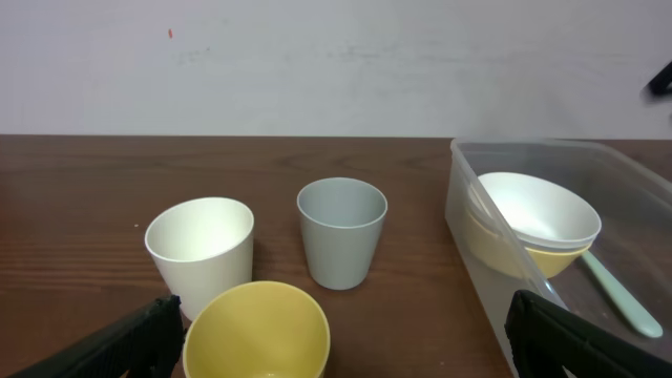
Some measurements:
Operator: Measured from the gripper's fingertips, which is farther: the yellow cup located at <257, 335> or the container located at <626, 192>?
Robot: the container
Operator: right or left: where does the container located at <626, 192> have to go to get to the white cup located at <341, 204>?
Robot: left
Operator: Which way does the yellow cup located at <257, 335> need to move relative to the camera to reach the white cup located at <341, 204>, farther or closer?
Robot: farther
